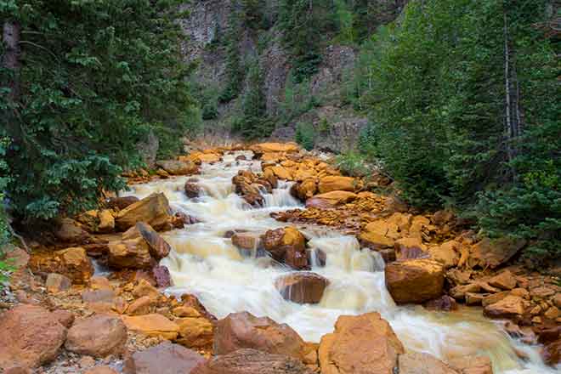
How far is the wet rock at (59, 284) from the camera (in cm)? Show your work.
Endpoints: (44, 283), (71, 283)
True size ≈ 38.3 cm
Size in the image = 71 − 44 = 27 px
Focal length ≈ 390 px
Distance from the camera = focal length × true size ÷ size in the image = 390 × 38.3 ÷ 27 = 553.2 cm
